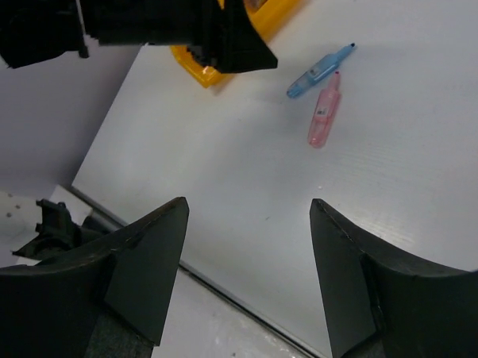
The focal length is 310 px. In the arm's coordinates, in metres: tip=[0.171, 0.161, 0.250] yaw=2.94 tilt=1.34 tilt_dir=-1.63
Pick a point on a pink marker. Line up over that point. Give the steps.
Pink marker: pixel (329, 100)
Where the gripper would land: (376, 261)
Gap right in the image ≈ -0.026 m
Gap up in the image ≈ 0.209 m
Image right, in the arm's axes = (cos(yaw), sin(yaw)) = (cos(2.94), sin(2.94)) = (-0.980, 0.200)
Image up, in the arm's axes = (-sin(yaw), cos(yaw)) = (-0.200, -0.980)
Move = gap right · image right + gap up · image up = -0.026 · (-0.980, 0.200) + 0.209 · (-0.200, -0.980) = (-0.016, -0.210) m
Target = tip + move = (0.171, 0.161) + (-0.016, -0.210) = (0.155, -0.049) m
Length of the move = √((-0.016)² + (-0.210)²) = 0.211 m
Lined up before moving (within 0.02 m)? 0.211 ≥ 0.02, so no
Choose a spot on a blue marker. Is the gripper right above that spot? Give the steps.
Blue marker: pixel (330, 62)
Where the gripper would land: (376, 261)
Gap right in the image ≈ -0.019 m
Gap up in the image ≈ 0.272 m
Image right, in the arm's axes = (cos(yaw), sin(yaw)) = (cos(2.94), sin(2.94)) = (-0.980, 0.200)
Image up, in the arm's axes = (-sin(yaw), cos(yaw)) = (-0.200, -0.980)
Move = gap right · image right + gap up · image up = -0.019 · (-0.980, 0.200) + 0.272 · (-0.200, -0.980) = (-0.036, -0.270) m
Target = tip + move = (0.171, 0.161) + (-0.036, -0.270) = (0.135, -0.109) m
Length of the move = √((-0.036)² + (-0.270)²) = 0.272 m
Lined up (within 0.02 m)? 0.272 ≥ 0.02, so no
